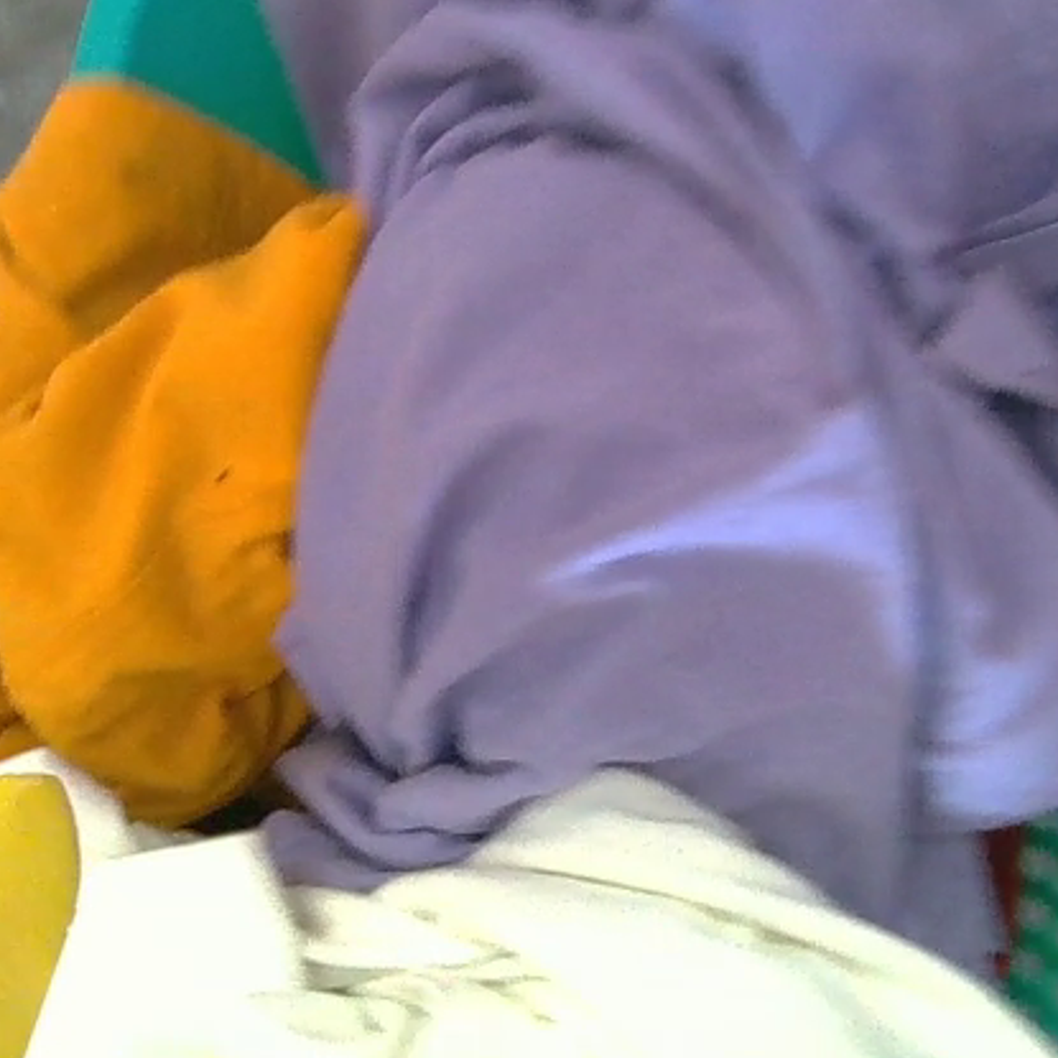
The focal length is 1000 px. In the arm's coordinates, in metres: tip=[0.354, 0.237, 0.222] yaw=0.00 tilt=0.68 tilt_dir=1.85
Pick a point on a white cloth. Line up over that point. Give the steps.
White cloth: at (615, 931)
Where the gripper would land: (675, 745)
Error right in the image ≈ -0.010 m
Error up in the image ≈ -0.029 m
Image right, in the arm's axes = (cos(yaw), sin(yaw)) = (cos(0.00), sin(0.00)) = (1.000, 0.000)
Image up, in the arm's axes = (-sin(yaw), cos(yaw)) = (0.000, 1.000)
Move = error right × image right + error up × image up = -0.010 × (1.000, 0.000) + (-0.029) × (0.000, 1.000) = (-0.010, -0.029) m
Target = tip + move = (0.354, 0.237) + (-0.010, -0.029) = (0.344, 0.208) m
Length of the move = √((-0.010)² + (-0.029)²) = 0.031 m
Lined up to begin with (within 0.02 m)? 0.031 ≥ 0.02, so no
